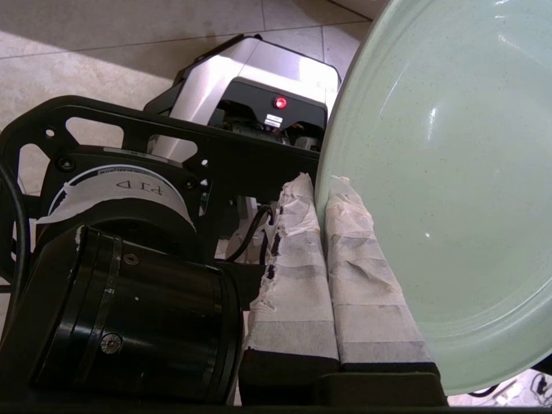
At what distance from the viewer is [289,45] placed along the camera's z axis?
1.088m

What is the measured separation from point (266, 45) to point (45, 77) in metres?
0.570

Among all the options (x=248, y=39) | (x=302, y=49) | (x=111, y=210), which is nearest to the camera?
(x=111, y=210)

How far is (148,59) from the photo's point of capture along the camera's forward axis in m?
1.001

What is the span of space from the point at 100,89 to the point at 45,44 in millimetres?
151

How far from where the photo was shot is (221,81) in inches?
33.08

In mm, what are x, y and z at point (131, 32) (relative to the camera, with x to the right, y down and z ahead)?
(-368, -446, 965)

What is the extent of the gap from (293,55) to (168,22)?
35.9 centimetres

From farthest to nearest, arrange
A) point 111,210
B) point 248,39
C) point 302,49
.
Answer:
1. point 302,49
2. point 248,39
3. point 111,210

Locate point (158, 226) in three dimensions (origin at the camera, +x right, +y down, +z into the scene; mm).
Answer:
(-69, 11, 223)

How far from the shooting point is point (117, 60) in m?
0.983

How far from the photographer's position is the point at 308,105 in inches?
36.49

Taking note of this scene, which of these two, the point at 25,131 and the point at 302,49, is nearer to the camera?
the point at 25,131

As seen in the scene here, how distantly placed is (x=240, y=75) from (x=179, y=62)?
269 millimetres

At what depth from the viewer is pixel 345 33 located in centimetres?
112.6

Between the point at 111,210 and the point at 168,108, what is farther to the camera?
the point at 168,108

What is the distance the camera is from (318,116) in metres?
0.948

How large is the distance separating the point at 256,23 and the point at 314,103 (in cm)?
31.4

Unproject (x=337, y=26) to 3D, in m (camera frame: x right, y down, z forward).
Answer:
(0.186, -0.537, 1.110)

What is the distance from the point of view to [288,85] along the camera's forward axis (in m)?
0.894

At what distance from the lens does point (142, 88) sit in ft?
3.355

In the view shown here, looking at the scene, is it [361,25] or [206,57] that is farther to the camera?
[361,25]

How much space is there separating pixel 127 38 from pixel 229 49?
1.051 feet
